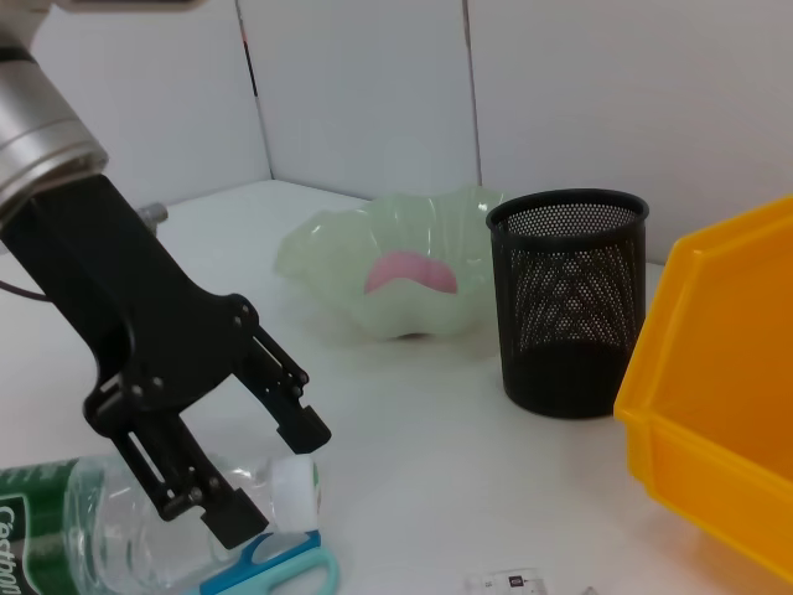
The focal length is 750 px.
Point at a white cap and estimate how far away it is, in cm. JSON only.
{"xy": [296, 489], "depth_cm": 31.4}
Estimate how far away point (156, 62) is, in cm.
89.1
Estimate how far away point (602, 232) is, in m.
0.359
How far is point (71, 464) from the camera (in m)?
0.315
